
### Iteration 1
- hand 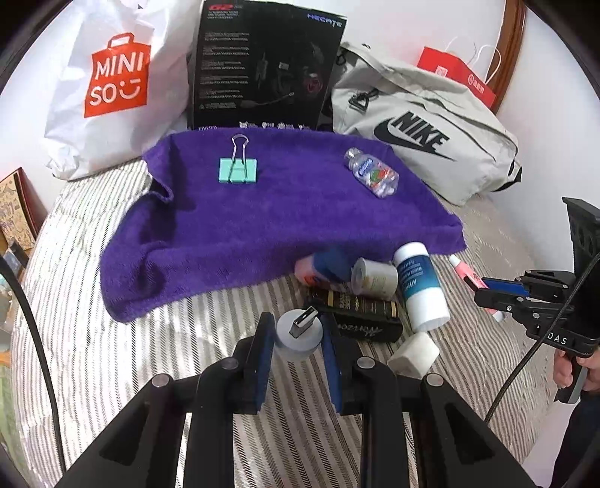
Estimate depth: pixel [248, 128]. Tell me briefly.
Maybe 10.4 in.
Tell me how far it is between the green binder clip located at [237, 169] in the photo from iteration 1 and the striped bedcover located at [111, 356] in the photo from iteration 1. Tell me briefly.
~8.5 in
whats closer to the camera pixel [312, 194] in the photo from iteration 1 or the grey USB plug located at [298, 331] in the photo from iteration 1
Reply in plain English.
Should be the grey USB plug located at [298, 331] in the photo from iteration 1.

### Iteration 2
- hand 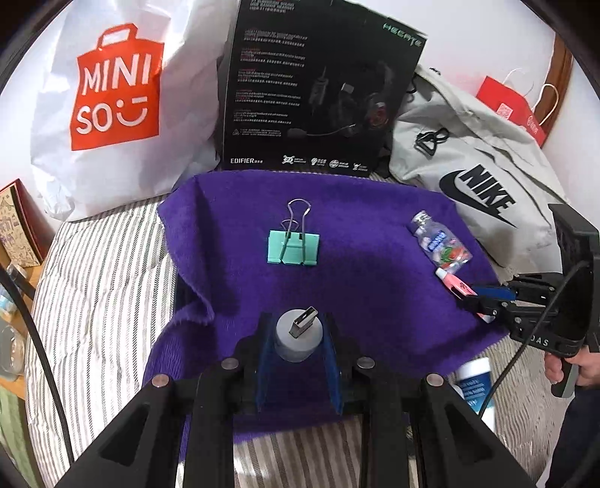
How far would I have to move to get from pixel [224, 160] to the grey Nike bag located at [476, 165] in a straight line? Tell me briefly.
13.2 in
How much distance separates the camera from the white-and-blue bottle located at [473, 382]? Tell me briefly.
5.1 in, roughly.
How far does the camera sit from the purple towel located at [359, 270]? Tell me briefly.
8.0 in or so.
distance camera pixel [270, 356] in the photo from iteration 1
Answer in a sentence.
That's 3.6 in.
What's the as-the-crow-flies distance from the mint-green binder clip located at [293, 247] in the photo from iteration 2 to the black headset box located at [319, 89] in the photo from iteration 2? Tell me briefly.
Roughly 6.8 in in a straight line.
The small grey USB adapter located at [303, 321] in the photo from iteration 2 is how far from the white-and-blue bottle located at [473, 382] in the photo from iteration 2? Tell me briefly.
About 6.5 in apart.
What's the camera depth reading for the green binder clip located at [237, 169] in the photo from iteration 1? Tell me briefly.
Around 9.2 in.
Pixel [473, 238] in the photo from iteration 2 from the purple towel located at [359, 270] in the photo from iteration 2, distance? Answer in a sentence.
I'd say 7.1 in.
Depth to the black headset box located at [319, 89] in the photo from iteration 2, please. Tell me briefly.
Roughly 7.7 in.
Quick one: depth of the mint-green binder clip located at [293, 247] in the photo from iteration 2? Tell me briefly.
Close to 7.4 in.
